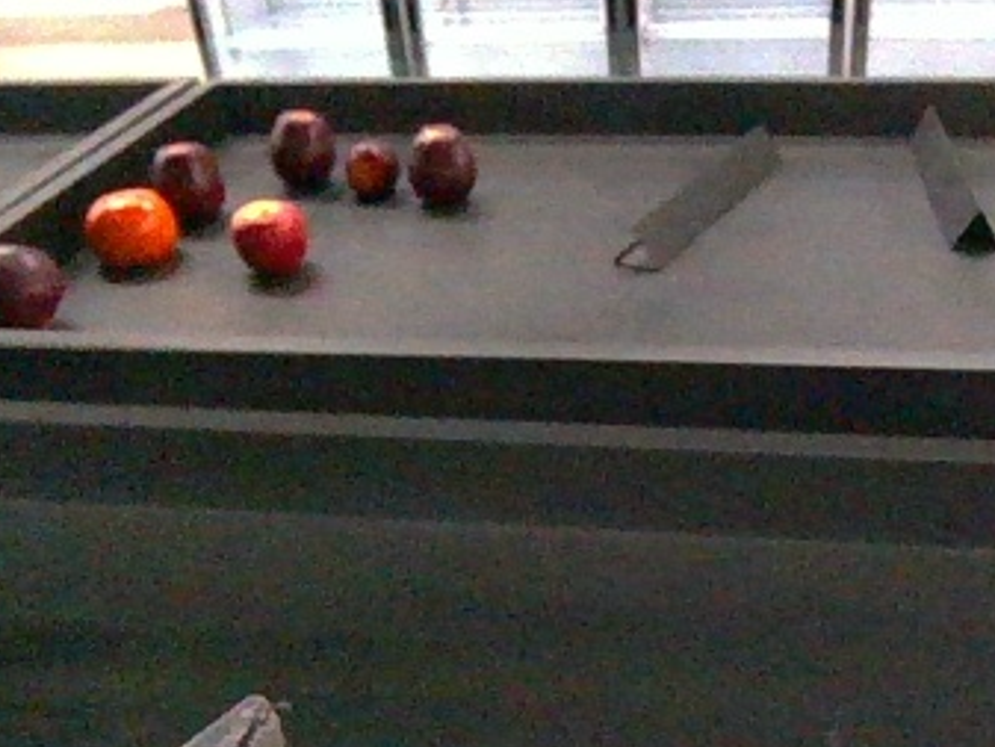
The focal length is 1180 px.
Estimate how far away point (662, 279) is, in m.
1.097
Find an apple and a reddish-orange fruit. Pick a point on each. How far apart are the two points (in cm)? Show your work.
Apple: at (270, 228), depth ≈ 110.7 cm
Reddish-orange fruit: at (131, 228), depth ≈ 113.6 cm
Offset in the image plane ≈ 14.6 cm
Depth offset = 113.6 - 110.7 = 2.9 cm
Straight-line distance = √(offset in the image plane² + depth offset²) = √(14.6² + 2.9²) = 14.9 cm
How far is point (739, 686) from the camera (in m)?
0.654
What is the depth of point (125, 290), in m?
1.110
